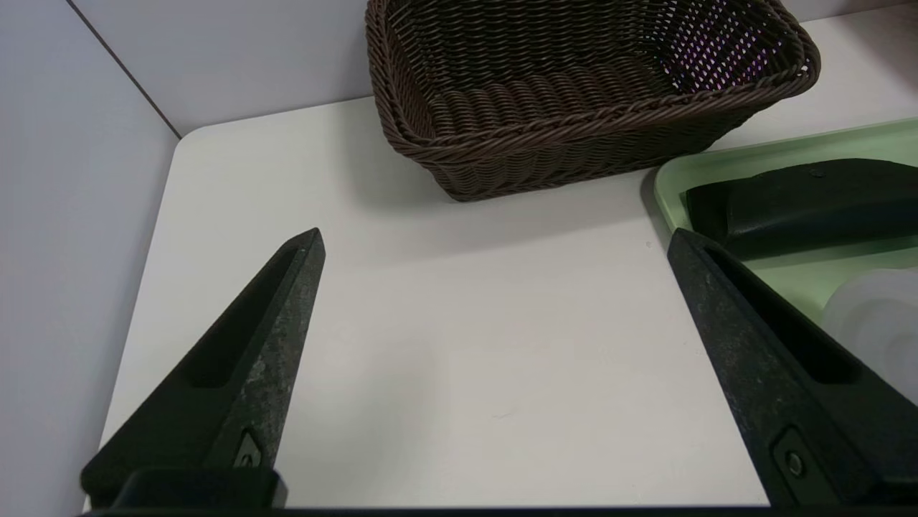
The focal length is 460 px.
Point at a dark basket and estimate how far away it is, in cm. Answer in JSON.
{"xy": [543, 94], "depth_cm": 44.0}
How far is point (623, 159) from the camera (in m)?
0.368
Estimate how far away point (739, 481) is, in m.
0.267
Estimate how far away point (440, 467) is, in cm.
28.8
